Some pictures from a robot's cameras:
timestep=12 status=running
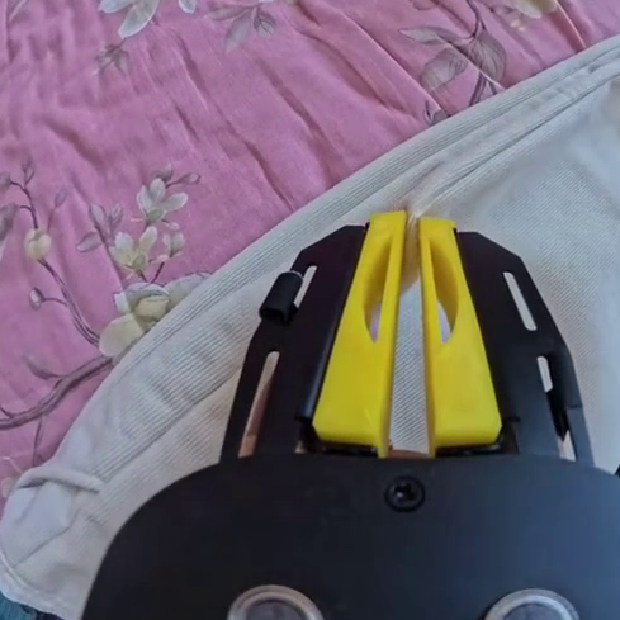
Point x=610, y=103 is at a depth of 7 inches.
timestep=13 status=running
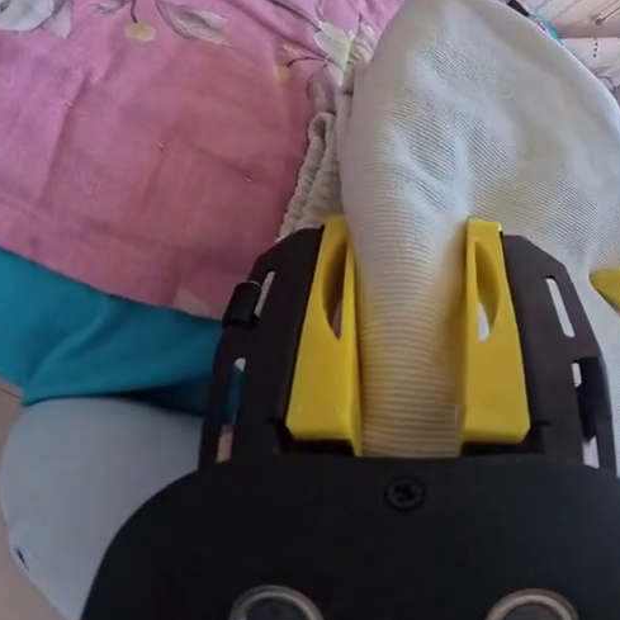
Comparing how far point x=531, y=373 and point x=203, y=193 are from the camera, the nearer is point x=531, y=373.
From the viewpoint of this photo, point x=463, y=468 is 2 inches away.
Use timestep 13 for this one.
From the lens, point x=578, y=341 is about 3 inches away.
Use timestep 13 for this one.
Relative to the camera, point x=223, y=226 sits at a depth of 7 inches.
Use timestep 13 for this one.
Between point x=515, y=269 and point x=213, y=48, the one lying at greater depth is point x=213, y=48.
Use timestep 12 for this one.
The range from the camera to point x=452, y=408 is 3 inches.
